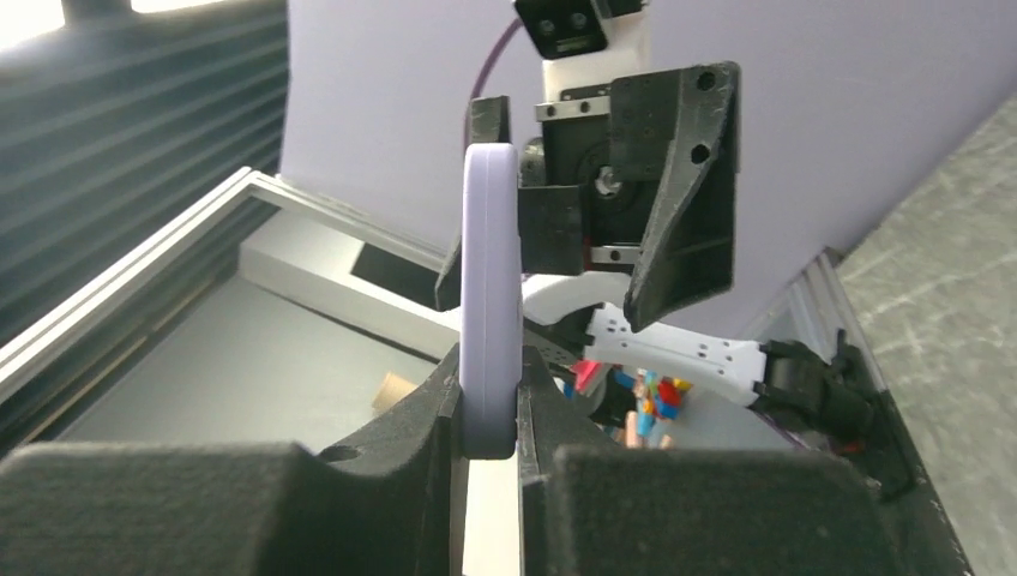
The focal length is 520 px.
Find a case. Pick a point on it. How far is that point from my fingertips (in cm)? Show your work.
Where the fingertips would meet: pixel (497, 351), depth ≈ 14.9 cm
Case: pixel (489, 300), depth ≈ 11.6 cm
Forward = object depth − fingertip depth = 11.6 − 14.9 = -3.3 cm
Right of the fingertips ≈ 0.0 cm
Down from the fingertips ≈ -1.5 cm
Straight-line distance = √(forward² + right² + down²) = √((-3.3)² + 0.0² + (-1.5)²) = 3.6 cm
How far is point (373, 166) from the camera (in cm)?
86.4
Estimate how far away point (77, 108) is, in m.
1.926
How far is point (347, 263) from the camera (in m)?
3.534
